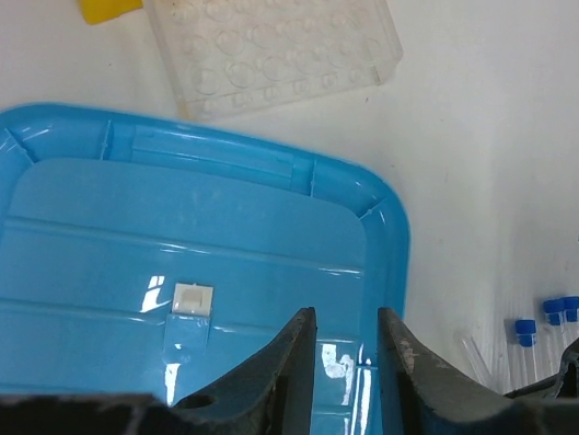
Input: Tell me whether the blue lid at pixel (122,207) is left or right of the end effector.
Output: left
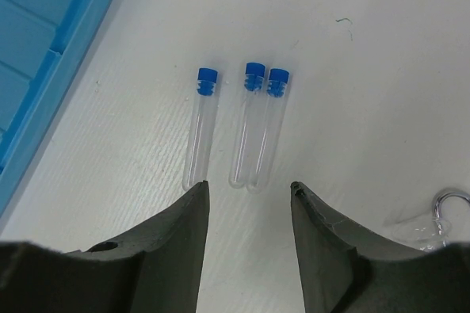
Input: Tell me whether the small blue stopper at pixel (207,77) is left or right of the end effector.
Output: left
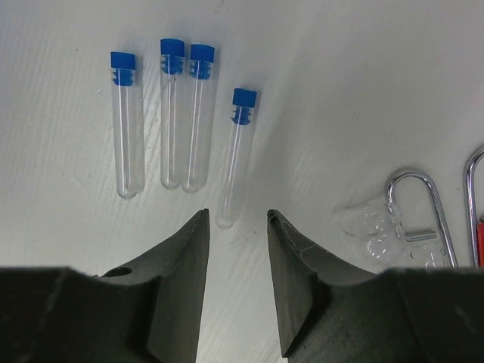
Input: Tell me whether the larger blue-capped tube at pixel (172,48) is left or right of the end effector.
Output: left
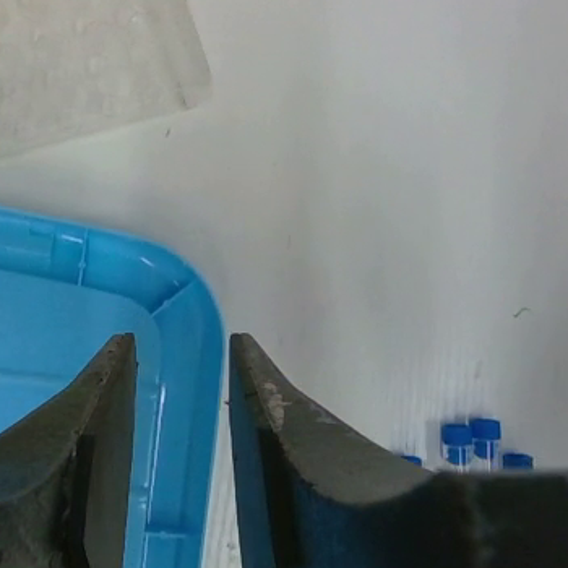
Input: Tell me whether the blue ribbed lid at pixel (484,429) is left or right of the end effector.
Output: right
